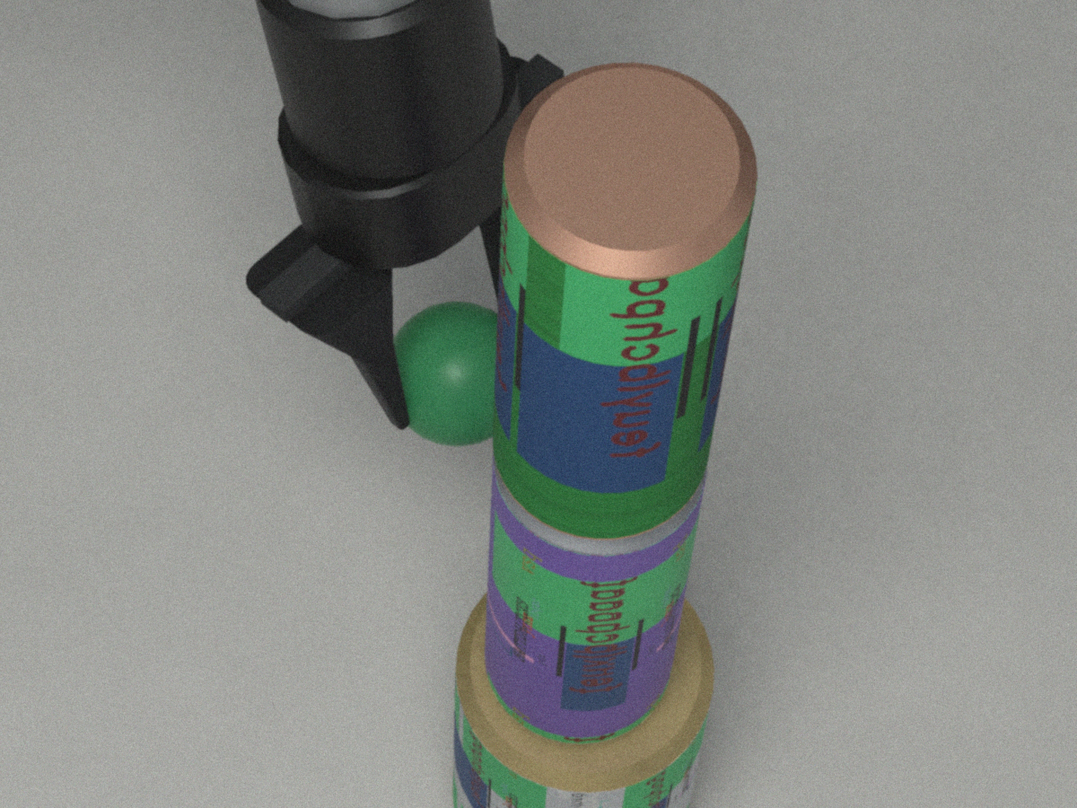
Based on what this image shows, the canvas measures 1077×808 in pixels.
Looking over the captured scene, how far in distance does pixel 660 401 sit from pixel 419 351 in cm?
21.8

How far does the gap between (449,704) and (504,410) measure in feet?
0.944

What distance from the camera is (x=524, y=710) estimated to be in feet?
2.801

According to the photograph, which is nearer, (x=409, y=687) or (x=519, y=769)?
(x=519, y=769)

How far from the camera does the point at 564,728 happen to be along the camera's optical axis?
33.58 inches

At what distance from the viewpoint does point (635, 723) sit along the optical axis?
86.3cm

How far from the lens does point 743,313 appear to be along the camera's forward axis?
106.0 centimetres

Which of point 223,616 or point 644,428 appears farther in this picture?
point 223,616

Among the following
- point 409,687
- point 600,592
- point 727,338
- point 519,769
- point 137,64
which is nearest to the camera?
point 727,338

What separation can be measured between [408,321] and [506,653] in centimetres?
12.1

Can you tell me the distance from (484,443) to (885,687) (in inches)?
6.14

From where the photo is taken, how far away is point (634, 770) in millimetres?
866

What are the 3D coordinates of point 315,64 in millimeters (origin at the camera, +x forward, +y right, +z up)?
(759, -55, 83)

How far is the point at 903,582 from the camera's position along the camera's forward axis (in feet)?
3.330

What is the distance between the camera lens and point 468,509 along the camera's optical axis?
1.022 meters

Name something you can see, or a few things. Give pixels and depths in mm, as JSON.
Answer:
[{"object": "can", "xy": [617, 294], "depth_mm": 639}]

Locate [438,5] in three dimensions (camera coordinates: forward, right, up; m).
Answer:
(0.750, -0.024, 0.097)

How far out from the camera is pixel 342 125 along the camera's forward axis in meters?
0.776
